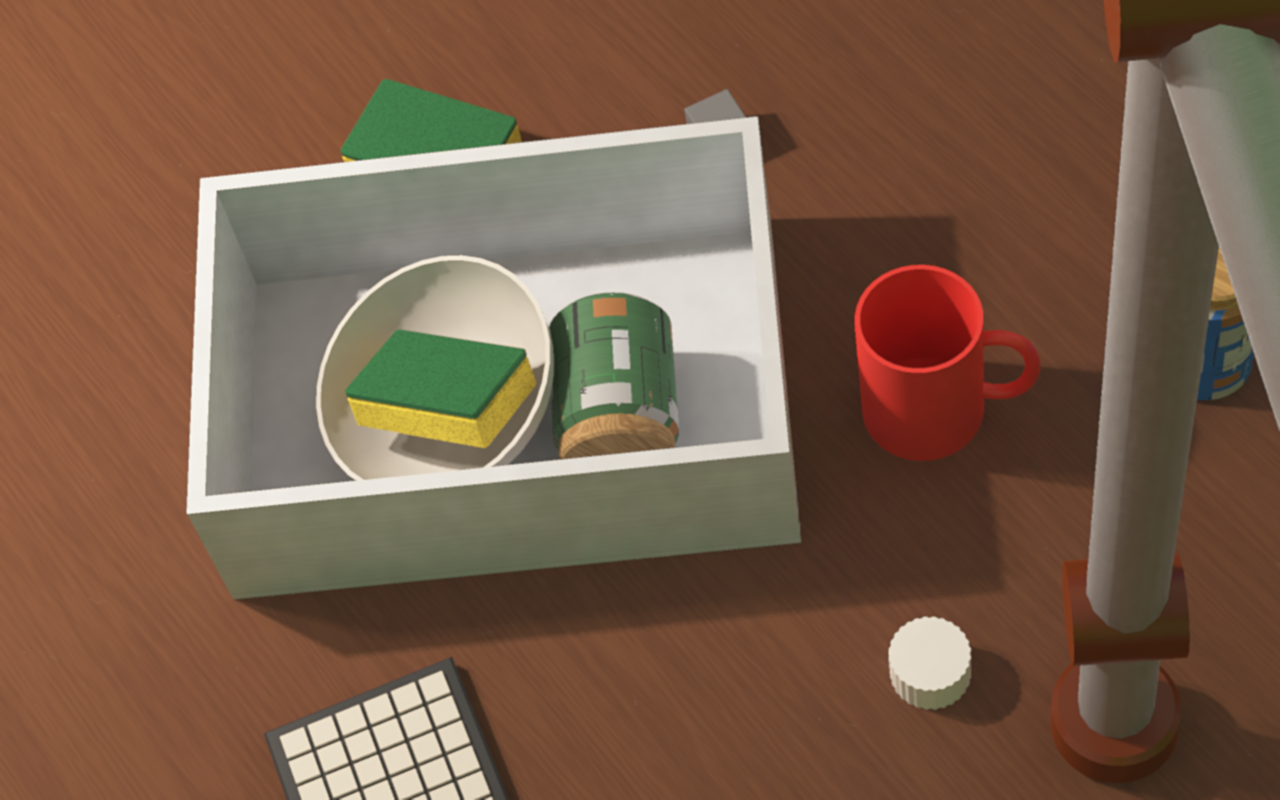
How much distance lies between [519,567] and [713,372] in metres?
0.194

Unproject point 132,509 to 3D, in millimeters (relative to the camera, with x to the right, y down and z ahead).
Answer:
(-347, 75, 1831)

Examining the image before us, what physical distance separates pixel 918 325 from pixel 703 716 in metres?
0.300

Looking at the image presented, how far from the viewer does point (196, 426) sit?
5.631 feet

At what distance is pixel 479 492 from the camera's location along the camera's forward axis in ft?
5.513

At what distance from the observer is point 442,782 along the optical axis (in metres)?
1.682

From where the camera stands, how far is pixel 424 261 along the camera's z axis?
5.949ft

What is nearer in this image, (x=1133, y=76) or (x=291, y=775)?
(x=1133, y=76)

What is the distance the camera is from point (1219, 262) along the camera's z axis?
1687 millimetres

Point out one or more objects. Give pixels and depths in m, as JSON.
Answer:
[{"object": "sponge", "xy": [441, 387], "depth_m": 1.763}, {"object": "jar", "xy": [613, 377], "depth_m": 1.740}]

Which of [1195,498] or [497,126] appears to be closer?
[1195,498]

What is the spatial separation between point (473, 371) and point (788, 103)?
34.2 cm

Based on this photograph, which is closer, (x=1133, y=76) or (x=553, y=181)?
(x=1133, y=76)

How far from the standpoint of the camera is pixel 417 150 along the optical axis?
6.292ft

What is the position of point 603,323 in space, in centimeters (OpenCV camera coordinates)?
(-2.4, -5.0, 176.2)

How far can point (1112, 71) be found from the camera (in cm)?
192.7

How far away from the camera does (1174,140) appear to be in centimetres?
107.4

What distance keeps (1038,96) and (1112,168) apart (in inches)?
3.23
